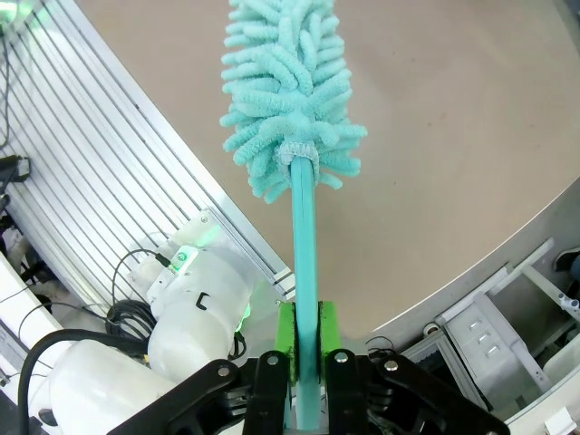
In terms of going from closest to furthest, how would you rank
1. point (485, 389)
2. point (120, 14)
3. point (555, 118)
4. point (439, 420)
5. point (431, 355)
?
point (439, 420) → point (120, 14) → point (555, 118) → point (485, 389) → point (431, 355)

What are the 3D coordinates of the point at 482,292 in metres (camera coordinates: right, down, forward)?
(0.984, 0.339, 1.430)

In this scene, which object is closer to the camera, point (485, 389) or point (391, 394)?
point (391, 394)

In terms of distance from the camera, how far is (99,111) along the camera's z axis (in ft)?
1.66

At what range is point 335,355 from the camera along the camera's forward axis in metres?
0.10

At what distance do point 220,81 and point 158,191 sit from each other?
10.60 inches

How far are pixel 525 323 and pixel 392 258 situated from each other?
1750mm

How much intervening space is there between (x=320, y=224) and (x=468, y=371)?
4.079ft

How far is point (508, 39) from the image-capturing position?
1.074ft

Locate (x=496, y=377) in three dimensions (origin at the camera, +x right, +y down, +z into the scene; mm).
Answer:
(897, 657, 1100)

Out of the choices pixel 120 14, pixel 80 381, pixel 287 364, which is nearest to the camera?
pixel 287 364

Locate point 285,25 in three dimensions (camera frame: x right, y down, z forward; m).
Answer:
(-0.002, -0.094, 0.135)

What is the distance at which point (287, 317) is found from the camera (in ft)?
0.42

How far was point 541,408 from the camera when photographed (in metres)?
0.74

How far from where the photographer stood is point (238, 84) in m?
0.14

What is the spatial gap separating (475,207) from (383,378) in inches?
15.96

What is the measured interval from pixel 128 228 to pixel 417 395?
0.61m

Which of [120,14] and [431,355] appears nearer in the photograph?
[120,14]

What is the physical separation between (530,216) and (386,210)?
0.25 meters

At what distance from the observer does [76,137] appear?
1.701 feet

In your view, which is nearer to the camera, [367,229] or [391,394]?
[391,394]

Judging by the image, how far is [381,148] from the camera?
15.37 inches

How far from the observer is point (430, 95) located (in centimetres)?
36.5
